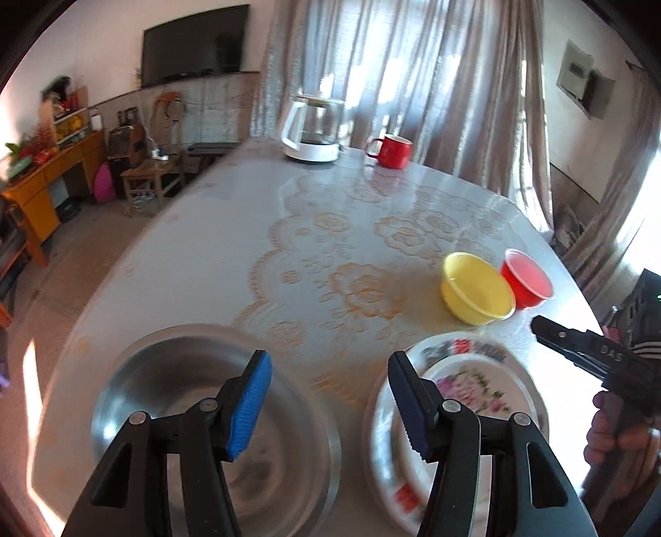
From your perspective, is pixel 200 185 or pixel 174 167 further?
pixel 174 167

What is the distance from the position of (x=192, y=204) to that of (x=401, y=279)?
0.352 m

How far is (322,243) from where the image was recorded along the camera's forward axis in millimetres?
343

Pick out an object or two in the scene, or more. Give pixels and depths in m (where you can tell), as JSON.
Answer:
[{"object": "red mug", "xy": [391, 151], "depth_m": 0.589}, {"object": "table", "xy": [207, 256], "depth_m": 0.292}, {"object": "orange cabinet", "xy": [42, 184]}, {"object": "steel bowl", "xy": [186, 397], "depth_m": 0.171}, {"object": "white floral plate", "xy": [471, 384], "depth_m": 0.203}]

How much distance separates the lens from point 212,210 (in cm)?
36.3

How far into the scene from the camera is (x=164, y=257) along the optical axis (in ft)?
0.918

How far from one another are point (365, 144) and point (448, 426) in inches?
71.43

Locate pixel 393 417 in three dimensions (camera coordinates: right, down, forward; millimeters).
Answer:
(46, 91, 161)

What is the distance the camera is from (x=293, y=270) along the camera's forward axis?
0.299 meters

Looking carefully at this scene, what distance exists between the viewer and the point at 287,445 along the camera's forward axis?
16.3cm

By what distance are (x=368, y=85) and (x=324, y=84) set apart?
28.6cm

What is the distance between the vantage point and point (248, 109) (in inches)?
57.61

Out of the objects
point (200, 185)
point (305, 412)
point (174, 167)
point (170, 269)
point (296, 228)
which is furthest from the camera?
point (174, 167)

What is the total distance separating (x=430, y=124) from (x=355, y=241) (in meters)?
1.605

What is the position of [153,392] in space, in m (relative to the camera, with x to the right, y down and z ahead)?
(-0.135, 0.080, 0.151)

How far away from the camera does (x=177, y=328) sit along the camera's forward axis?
16.3 centimetres

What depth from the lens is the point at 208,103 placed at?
4.618 feet

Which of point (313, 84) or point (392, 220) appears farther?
point (313, 84)
